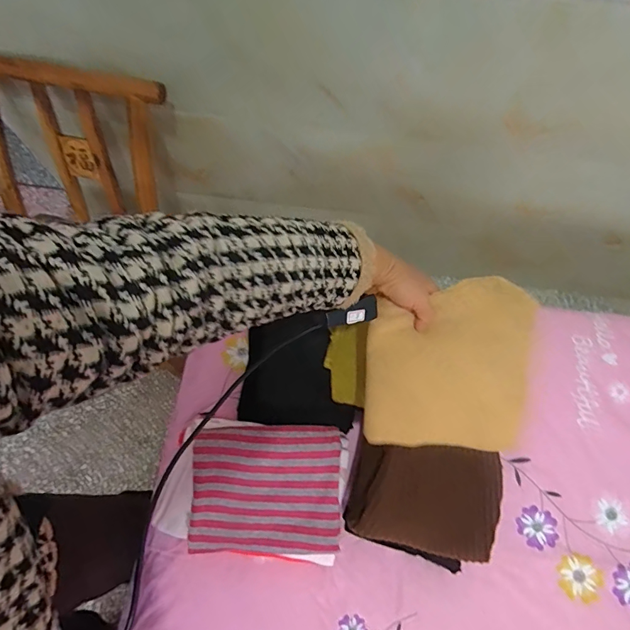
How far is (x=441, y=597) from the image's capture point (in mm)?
641

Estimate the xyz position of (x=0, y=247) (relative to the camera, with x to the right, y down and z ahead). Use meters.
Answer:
(-0.143, -0.031, 0.188)

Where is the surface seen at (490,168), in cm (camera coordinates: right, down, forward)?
(39.7, -33.3, 93.6)

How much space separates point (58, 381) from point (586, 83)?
34.51 inches

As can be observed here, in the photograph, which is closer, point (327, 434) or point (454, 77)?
point (327, 434)

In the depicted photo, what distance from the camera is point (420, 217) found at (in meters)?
1.129

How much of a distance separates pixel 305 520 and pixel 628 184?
0.944 meters

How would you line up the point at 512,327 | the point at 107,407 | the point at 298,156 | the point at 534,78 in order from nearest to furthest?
the point at 512,327 → the point at 534,78 → the point at 298,156 → the point at 107,407

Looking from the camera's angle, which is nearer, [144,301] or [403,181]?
[144,301]

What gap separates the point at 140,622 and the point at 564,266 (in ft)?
4.329

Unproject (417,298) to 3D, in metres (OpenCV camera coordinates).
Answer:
(0.119, -0.019, 0.480)

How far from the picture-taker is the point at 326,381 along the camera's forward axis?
0.661 meters

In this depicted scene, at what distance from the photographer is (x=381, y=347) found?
0.525m

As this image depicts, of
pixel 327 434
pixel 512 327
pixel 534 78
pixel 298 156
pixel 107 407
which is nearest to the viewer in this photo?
pixel 512 327

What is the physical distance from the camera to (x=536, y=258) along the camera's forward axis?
1194 millimetres

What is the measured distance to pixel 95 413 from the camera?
1.210m

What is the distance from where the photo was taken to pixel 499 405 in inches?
19.18

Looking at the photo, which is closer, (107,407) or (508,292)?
(508,292)

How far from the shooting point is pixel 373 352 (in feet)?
1.730

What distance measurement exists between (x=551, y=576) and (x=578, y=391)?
0.981ft

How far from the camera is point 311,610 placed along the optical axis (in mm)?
624

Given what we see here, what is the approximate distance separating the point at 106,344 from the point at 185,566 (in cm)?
55.0

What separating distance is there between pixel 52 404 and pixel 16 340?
0.051m
